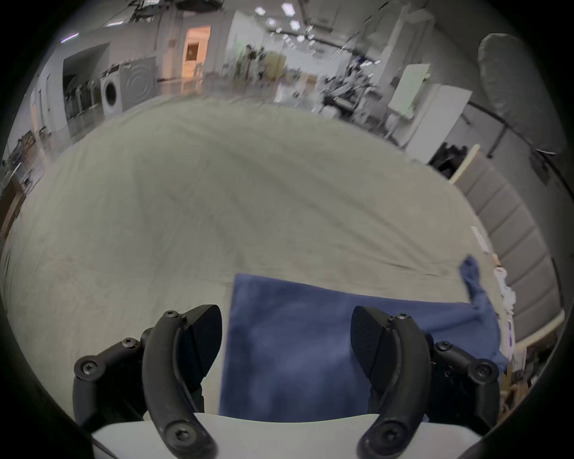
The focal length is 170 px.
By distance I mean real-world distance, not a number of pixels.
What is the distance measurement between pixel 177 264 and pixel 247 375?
10.9 cm

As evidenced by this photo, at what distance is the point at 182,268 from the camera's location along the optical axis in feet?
0.428

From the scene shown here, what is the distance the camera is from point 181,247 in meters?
0.140

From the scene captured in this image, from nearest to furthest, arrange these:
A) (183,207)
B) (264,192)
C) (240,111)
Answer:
(183,207) → (264,192) → (240,111)

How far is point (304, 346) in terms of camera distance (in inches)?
4.63

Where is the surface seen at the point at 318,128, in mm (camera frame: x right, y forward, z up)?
(89, 421, 289)

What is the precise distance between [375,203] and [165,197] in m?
0.313

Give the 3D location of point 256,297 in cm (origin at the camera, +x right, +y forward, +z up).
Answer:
(-2.6, 13.3, -5.6)

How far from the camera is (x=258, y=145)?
276 mm

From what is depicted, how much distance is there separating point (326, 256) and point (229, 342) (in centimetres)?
12.4

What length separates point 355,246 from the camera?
19.5 centimetres

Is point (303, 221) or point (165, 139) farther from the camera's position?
point (165, 139)

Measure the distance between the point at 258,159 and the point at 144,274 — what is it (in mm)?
220

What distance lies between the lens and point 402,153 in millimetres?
585

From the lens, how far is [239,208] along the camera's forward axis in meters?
0.185

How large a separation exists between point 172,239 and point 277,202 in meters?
0.126

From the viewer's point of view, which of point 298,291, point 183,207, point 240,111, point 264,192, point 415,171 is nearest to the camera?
point 298,291

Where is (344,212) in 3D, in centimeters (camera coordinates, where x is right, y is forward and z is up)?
(7.9, 22.7, 2.5)

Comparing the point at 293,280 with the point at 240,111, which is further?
the point at 240,111

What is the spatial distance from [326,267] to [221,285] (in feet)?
0.338

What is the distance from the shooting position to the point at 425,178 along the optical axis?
1.625 ft

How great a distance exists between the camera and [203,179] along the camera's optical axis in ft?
0.648

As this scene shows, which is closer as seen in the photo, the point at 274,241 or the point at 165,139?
the point at 274,241
